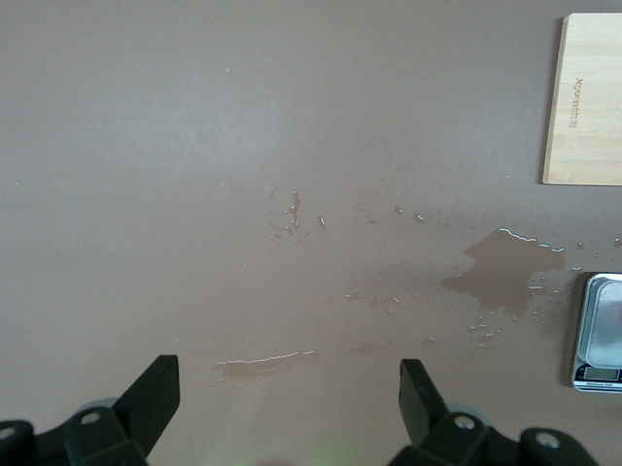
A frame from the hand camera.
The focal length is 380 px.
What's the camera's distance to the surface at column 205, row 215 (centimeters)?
It's roughly 61.5 cm from the lens.
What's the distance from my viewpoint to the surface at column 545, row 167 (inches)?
Around 22.6 in.
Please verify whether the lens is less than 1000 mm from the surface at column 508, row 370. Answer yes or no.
Yes
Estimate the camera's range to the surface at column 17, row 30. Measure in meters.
Looks like 0.575 m.
